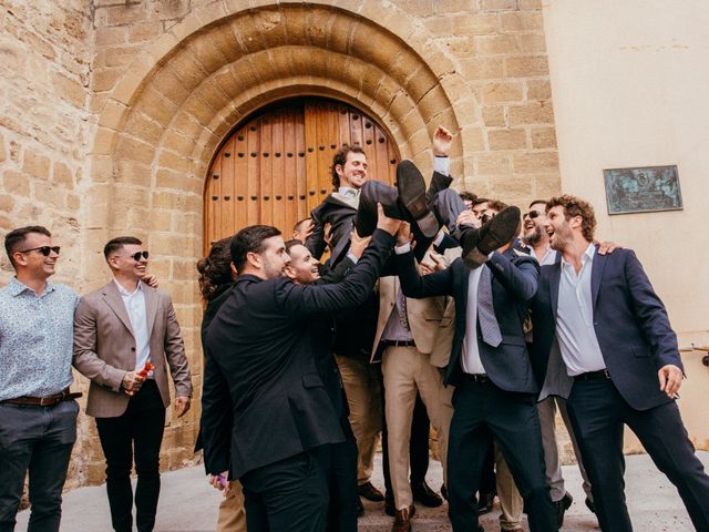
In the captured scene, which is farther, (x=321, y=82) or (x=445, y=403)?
(x=321, y=82)

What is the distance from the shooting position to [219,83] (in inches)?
208

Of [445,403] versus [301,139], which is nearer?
[445,403]

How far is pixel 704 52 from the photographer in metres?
4.64

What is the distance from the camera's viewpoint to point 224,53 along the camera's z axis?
203 inches

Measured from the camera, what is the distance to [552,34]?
482 centimetres

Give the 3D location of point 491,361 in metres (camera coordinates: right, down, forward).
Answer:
(0.67, 0.47, 2.53)

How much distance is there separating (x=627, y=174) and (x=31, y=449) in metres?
4.79

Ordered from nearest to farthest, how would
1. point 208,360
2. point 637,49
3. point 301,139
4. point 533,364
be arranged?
point 208,360, point 533,364, point 637,49, point 301,139

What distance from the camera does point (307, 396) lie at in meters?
2.05

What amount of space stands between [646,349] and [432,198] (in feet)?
4.18

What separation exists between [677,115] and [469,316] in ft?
11.0

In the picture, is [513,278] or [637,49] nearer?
[513,278]

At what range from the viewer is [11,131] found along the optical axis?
164 inches

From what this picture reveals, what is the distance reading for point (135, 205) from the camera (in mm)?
4945

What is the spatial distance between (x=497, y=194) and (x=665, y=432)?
2638 millimetres

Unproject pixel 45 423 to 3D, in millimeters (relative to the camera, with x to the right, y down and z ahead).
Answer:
(-1574, 805, 2637)

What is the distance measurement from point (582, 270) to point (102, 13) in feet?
16.7

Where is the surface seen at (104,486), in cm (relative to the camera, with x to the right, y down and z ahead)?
(-213, 187, 440)

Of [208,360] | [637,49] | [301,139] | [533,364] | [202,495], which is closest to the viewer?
[208,360]

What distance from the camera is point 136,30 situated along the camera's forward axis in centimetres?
507

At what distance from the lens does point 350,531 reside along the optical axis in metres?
2.40

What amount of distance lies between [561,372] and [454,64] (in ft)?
10.4
